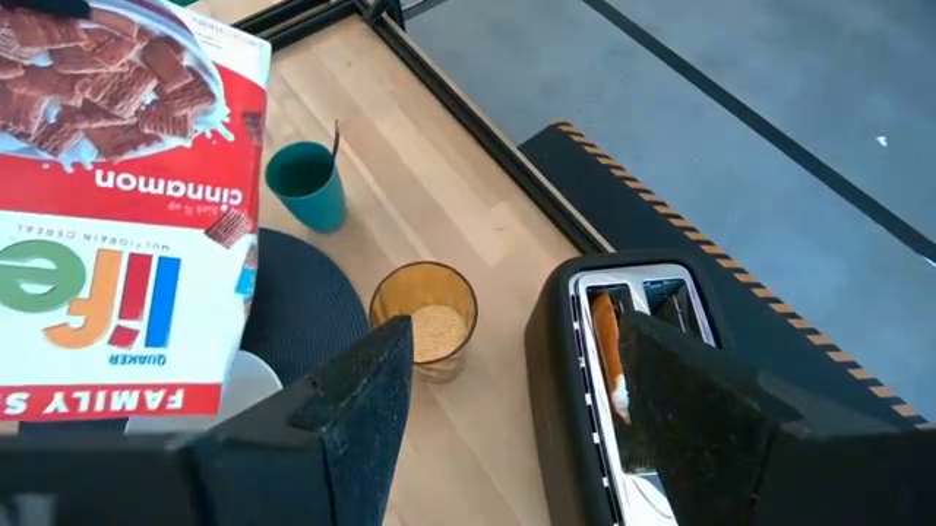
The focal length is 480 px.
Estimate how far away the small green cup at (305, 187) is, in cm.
57.6
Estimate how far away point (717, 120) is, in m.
1.752
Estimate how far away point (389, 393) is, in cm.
8.4
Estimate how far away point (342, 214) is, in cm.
60.2
